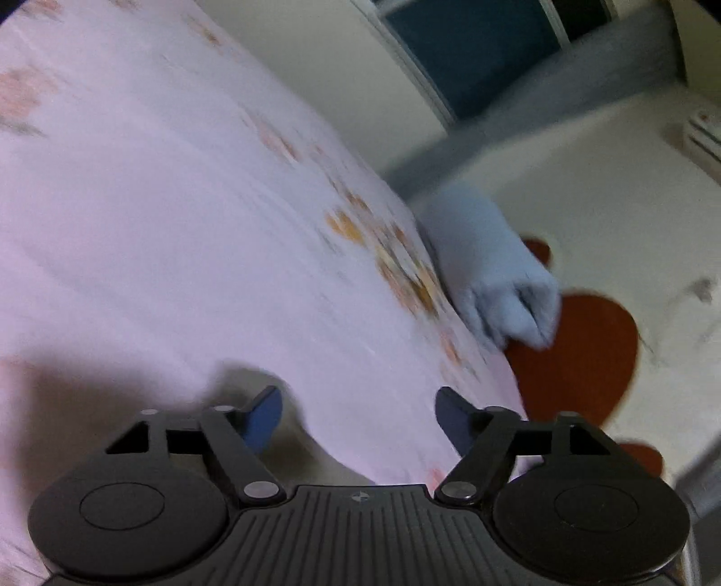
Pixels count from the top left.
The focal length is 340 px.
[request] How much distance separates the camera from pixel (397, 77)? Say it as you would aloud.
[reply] One hundred twenty-eight centimetres.
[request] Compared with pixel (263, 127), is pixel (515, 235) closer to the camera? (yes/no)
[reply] No.
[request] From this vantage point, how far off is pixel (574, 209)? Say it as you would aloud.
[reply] One hundred forty centimetres.
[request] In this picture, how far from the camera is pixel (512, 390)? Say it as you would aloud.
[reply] One hundred thirteen centimetres.
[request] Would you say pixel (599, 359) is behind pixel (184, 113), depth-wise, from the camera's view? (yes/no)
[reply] Yes.
